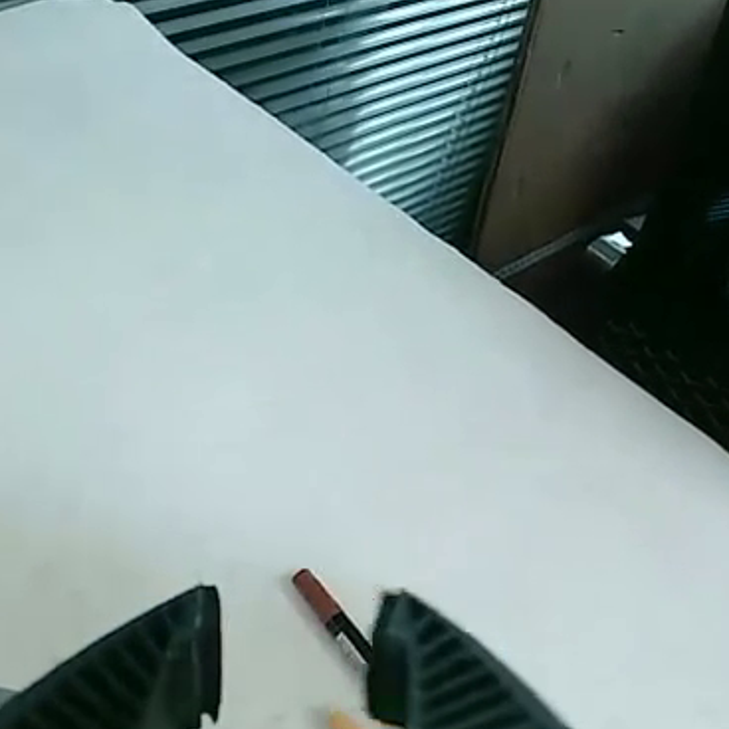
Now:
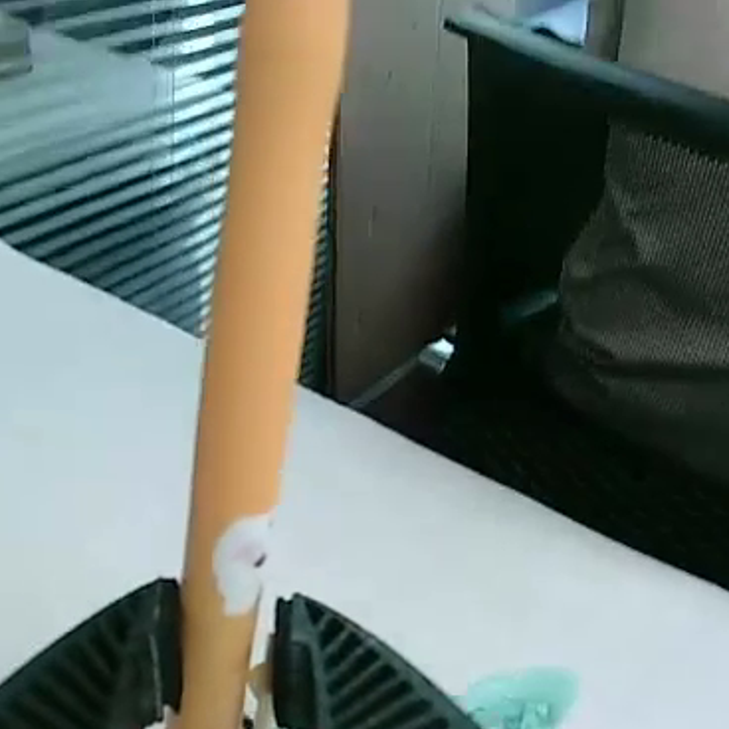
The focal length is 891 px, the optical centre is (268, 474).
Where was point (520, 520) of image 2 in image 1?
[683, 462]
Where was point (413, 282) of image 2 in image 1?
[589, 153]
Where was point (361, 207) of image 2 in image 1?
[554, 54]
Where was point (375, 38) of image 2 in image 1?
out of view
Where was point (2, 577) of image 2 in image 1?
[102, 415]
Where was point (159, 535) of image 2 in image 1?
[275, 401]
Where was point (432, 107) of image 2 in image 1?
out of view
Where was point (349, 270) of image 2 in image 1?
[523, 127]
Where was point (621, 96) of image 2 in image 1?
out of view
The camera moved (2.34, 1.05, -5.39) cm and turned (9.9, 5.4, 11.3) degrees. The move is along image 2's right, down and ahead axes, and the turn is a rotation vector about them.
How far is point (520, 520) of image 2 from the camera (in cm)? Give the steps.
In image 1: (683, 462)
Lens distortion: small
Without the rotation = (683, 462) rotated by (-9.9, -5.4, -11.3) degrees = (592, 543)
Parallax in x = 592 - 520 = 72 px
Pixels from centre = 592 - 268 = 324 px
Depth = (focal length * move right - pixels from centre * move ahead) / parallax = (891 * 2.34 - 324 * (-5.39)) / 72 = (2084.94 - (-1746.36)) / 72 = 3831.3 / 72 = 53.2 cm
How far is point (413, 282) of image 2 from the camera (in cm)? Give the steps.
In image 1: (589, 153)
Lens distortion: small
Without the rotation = (589, 153) rotated by (-9.9, -5.4, -11.3) degrees = (435, 280)
Parallax in x = 435 - 413 = 22 px
Pixels from centre = 435 - 268 = 167 px
Depth = (focal length * move right - pixels from centre * move ahead) / parallax = (891 * 2.34 - 167 * (-5.39)) / 22 = (2084.94 - (-900.13)) / 22 = 2985.07 / 22 = 135.7 cm
